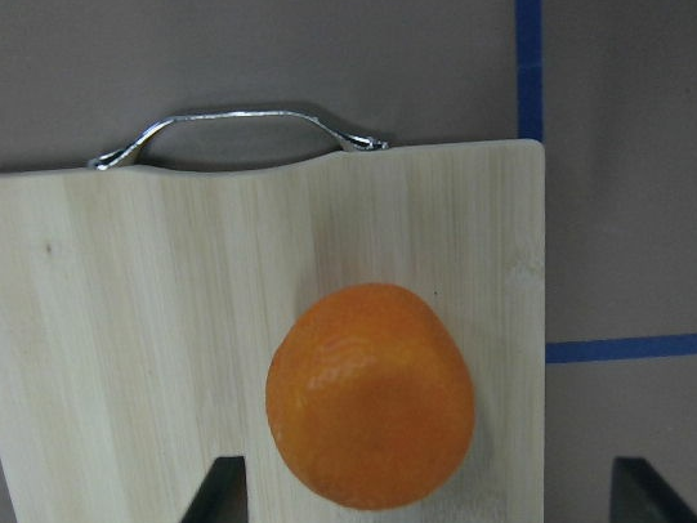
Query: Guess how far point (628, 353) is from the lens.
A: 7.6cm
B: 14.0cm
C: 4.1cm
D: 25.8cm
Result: D
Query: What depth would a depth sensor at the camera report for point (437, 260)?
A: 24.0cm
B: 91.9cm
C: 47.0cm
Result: A
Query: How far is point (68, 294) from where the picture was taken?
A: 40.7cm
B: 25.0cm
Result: B
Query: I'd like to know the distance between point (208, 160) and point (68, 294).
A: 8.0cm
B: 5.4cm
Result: A
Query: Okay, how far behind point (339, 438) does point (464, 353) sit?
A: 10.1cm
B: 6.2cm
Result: B
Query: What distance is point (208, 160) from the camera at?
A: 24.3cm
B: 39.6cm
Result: A
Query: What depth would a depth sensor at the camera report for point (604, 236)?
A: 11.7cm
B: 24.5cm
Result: B
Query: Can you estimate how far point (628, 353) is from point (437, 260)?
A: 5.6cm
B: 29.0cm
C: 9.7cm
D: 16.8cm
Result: C
